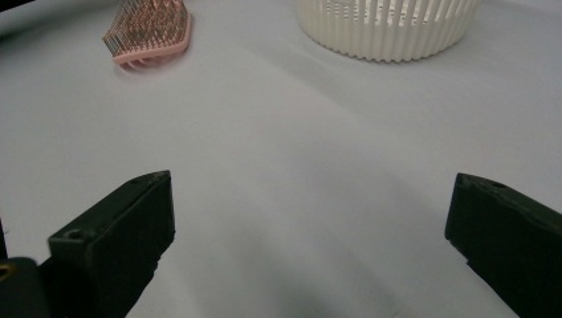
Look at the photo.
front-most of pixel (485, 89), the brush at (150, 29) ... Pixel (485, 89).
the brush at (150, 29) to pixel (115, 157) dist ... 15 centimeters.
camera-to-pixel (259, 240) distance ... 15 centimeters.
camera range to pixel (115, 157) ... 20 centimeters.
